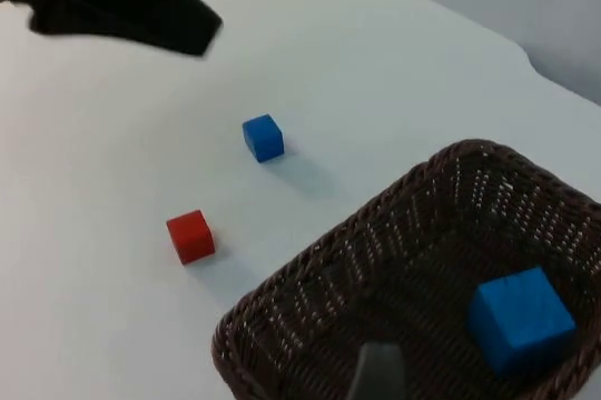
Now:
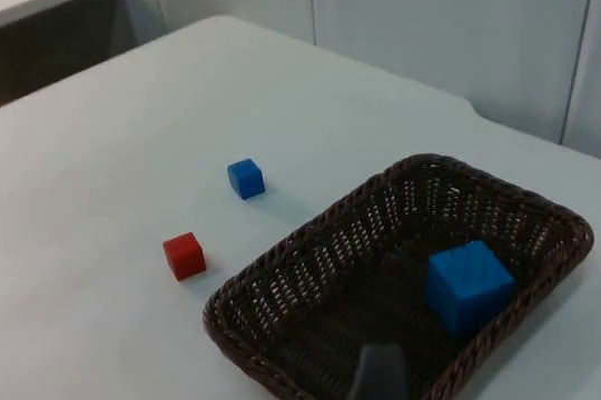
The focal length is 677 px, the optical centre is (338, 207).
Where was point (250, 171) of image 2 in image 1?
[269, 132]
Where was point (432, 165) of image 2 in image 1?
[484, 154]
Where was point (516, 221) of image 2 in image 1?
[578, 235]
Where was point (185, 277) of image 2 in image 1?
[191, 260]
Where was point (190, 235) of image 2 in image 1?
[198, 213]
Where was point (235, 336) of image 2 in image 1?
[248, 377]
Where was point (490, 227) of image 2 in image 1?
[545, 234]
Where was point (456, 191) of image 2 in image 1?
[509, 188]
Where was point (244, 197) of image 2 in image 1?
[260, 159]
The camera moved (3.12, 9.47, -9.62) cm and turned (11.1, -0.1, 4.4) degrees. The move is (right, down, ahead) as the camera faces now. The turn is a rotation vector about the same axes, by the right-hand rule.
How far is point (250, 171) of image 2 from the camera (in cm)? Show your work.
Match in image 1: (269, 132)
Lens distortion: small
Without the rotation = (269, 132) rotated by (-11.1, 0.1, -4.4) degrees = (270, 269)
Disparity in y = 269 - 171 = 98 px
Pixels from centre = 269 - 207 = 62 px
Depth = (focal length * move down - pixels from centre * move ahead) / disparity = (677 * 9.47 - 62 * (-9.62)) / 98 = (6411.19 - (-596.44)) / 98 = 7007.63 / 98 = 71.5 cm
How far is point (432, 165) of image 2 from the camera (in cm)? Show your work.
Match in image 1: (484, 154)
Lens distortion: small
Without the rotation = (484, 154) rotated by (-11.1, 0.1, -4.4) degrees = (486, 274)
Disparity in y = 274 - 165 = 109 px
Pixels from centre = 274 - 207 = 67 px
Depth = (focal length * move down - pixels from centre * move ahead) / disparity = (677 * 9.47 - 67 * (-9.62)) / 109 = (6411.19 - (-644.54)) / 109 = 7055.73 / 109 = 64.7 cm
